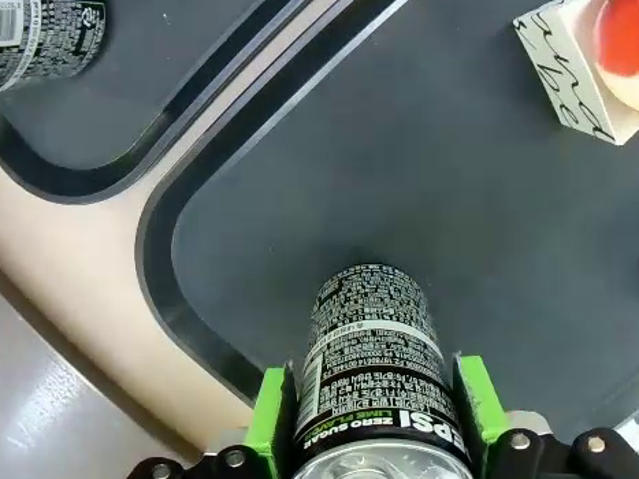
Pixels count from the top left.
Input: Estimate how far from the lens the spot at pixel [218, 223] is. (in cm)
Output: 22.4cm
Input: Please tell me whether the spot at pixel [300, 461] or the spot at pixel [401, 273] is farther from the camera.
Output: The spot at pixel [401, 273]
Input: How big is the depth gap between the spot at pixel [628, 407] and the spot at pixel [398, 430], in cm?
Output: 13.6cm
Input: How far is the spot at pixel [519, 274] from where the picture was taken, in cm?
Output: 22.2cm
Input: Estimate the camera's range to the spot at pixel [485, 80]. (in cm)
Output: 19.3cm
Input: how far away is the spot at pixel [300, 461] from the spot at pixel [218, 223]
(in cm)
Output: 13.5cm
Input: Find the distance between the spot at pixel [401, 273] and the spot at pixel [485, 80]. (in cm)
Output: 8.9cm
